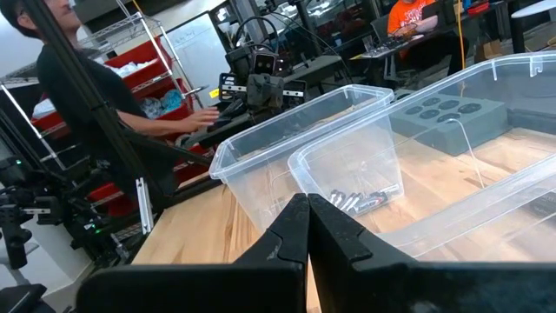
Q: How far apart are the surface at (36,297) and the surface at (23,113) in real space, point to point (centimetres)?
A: The actual distance between the surface at (36,297) and the surface at (23,113) is close to 174 cm.
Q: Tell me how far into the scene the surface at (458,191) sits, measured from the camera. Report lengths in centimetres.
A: The surface at (458,191) lies at roughly 36 cm from the camera.
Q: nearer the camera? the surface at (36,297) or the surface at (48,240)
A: Of the surface at (36,297) and the surface at (48,240), the shallower in depth is the surface at (36,297).
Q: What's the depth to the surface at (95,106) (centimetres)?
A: Seen from the camera, the surface at (95,106) lies at a depth of 67 cm.
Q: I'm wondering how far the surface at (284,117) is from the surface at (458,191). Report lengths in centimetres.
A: Going straight from the surface at (458,191) to the surface at (284,117) covers 28 cm.
